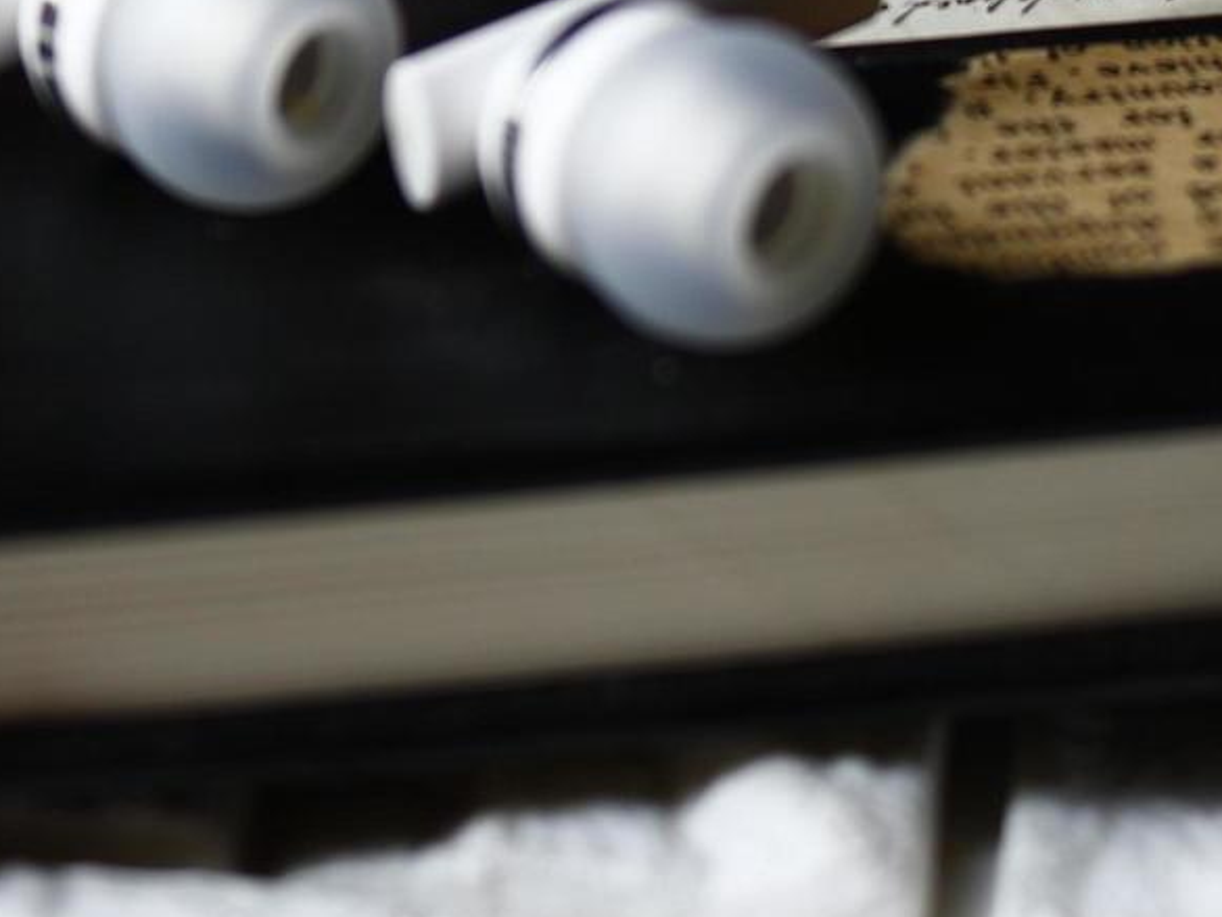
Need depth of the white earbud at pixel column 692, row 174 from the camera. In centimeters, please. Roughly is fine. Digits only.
19
